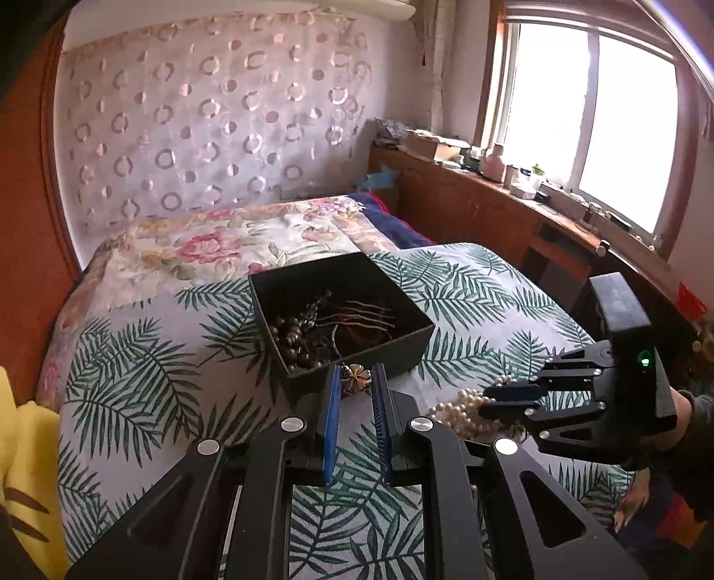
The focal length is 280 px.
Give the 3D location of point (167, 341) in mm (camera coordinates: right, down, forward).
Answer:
(-200, 40, 238)

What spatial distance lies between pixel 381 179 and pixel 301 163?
2.029 feet

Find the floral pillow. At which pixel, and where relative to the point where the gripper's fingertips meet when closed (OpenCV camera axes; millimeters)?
(214, 250), offset (-528, -232, 784)

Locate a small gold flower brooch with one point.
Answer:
[355,378]

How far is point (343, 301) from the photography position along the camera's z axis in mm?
293

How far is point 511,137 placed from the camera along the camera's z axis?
1.475 m

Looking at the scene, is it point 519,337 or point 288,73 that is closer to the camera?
point 519,337

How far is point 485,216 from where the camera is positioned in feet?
4.372

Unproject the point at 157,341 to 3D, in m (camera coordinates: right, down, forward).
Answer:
(-0.212, 0.041, 0.235)

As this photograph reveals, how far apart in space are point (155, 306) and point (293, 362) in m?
0.211

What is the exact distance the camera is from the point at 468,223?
4.772ft

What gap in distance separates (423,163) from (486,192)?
0.524 meters

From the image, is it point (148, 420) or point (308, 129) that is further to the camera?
point (308, 129)

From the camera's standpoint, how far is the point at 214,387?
8.28 inches

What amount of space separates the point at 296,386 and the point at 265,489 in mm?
125

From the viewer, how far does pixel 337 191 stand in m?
2.107

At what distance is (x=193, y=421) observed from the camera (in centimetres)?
18.1

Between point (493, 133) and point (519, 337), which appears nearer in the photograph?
point (519, 337)

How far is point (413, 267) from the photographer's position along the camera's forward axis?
1.284ft
